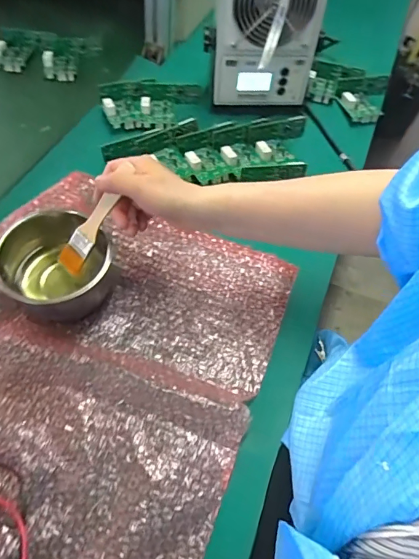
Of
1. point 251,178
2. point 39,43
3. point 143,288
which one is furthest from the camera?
point 39,43

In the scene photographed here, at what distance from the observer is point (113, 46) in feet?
2.328

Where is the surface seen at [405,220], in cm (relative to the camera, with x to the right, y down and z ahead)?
(14.5, -4.4, 29.8)

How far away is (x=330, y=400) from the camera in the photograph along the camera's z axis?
0.331m

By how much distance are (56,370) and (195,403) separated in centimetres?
14.8

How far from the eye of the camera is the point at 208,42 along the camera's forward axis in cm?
59.8

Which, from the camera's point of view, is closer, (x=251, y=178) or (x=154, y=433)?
(x=154, y=433)

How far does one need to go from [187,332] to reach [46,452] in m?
0.184

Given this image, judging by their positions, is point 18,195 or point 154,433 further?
point 18,195

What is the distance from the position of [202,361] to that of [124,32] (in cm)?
71.7

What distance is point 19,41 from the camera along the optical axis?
0.708m

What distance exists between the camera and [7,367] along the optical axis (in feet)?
1.368

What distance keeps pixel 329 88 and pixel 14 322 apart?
634 millimetres

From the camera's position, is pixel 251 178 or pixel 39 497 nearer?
pixel 39 497

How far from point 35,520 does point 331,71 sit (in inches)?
30.89

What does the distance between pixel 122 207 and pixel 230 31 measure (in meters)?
0.337

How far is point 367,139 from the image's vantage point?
0.695 meters

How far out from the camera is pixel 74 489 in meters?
0.375

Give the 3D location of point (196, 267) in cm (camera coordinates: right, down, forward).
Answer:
(-1.7, -1.6, 51.5)

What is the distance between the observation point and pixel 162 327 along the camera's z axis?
1.530 feet

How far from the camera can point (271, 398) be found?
43.8cm

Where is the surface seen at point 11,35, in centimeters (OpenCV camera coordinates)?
(-35.9, -44.2, 70.4)

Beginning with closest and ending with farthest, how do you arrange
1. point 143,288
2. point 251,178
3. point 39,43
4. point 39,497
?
1. point 39,497
2. point 143,288
3. point 251,178
4. point 39,43
